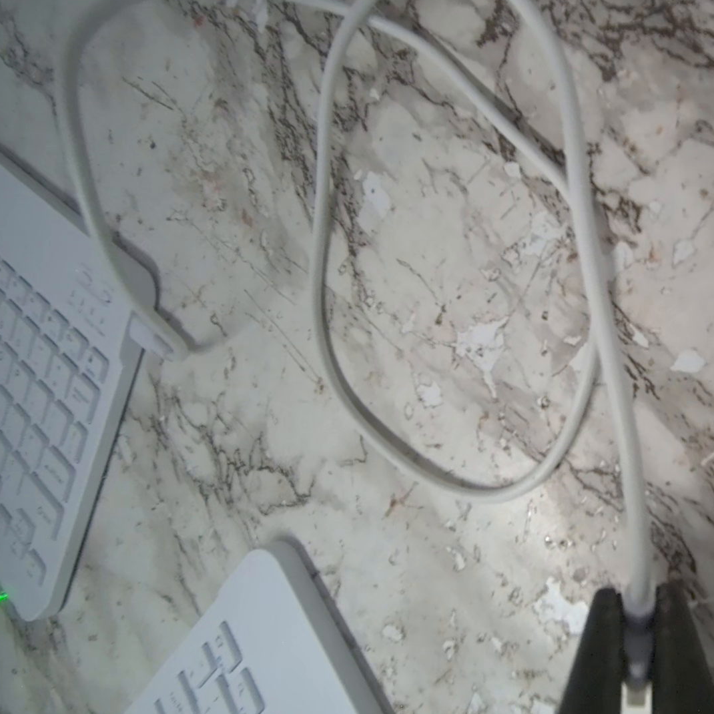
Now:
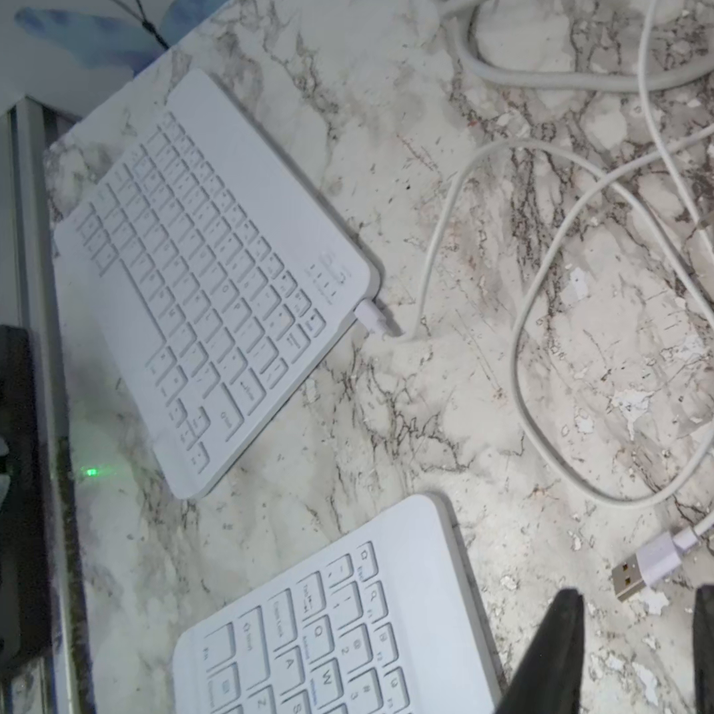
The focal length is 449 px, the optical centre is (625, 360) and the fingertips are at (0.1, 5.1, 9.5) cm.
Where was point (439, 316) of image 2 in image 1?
[229, 305]
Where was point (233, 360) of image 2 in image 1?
[32, 441]
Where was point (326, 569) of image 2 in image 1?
[188, 667]
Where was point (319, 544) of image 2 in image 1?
[179, 637]
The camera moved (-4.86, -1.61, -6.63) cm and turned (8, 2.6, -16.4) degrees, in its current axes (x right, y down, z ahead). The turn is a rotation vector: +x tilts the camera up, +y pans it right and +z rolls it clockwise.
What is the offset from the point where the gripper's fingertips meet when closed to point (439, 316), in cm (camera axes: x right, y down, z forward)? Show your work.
In image 1: (229, 305)
Lens distortion: small
Without the rotation = (229, 305) rotated by (-8, -2.6, 16.4) degrees = (226, 252)
Parallax in x = 226 - 439 = -213 px
Pixels from centre = 226 - 625 = -399 px
Depth = (focal length · move right - pixels from centre · move ahead) / parallax = (449 · (-4.86) - (-399) · (-6.63)) / (-213) = (-2182.14 - 2645.37) / (-213) = -4827.51 / (-213) = 22.7 cm
Right of the camera ≈ -9.5 cm
Down from the camera ≈ -2.1 cm
Offset = (right, down, depth) - fingertips = (-9.5, -2.1, 22.7) - (0.1, 5.1, 9.5) = (-9.6, -7.2, 13.2) cm
Would closing now pinch that exact spot? no
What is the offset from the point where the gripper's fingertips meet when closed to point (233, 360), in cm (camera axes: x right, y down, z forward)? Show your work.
In image 1: (32, 441)
Lens distortion: small
Without the rotation = (32, 441) rotated by (-8, -2.6, 16.4) degrees = (-41, 325)
Parallax in x = -41 - 233 = -274 px
Pixels from centre = -41 - 625 = -666 px
Depth = (focal length · move right - pixels from centre · move ahead) / parallax = (449 · (-4.86) - (-666) · (-6.63)) / (-274) = (-2182.14 - 4415.58) / (-274) = -6597.72 / (-274) = 24.1 cm
Right of the camera = (x - centre x) · depth / focal length = (233 - 625) · 24.1 / 449 = -21.0 cm
Down from the camera = (y - centre y) · depth / focal length = (360 - 360) · 24.1 / 449 = 0.0 cm
Offset = (right, down, depth) - fingertips = (-21.0, 0.0, 24.1) - (0.1, 5.1, 9.5) = (-21.1, -5.1, 14.6) cm
Would closing now pinch that exact spot? no
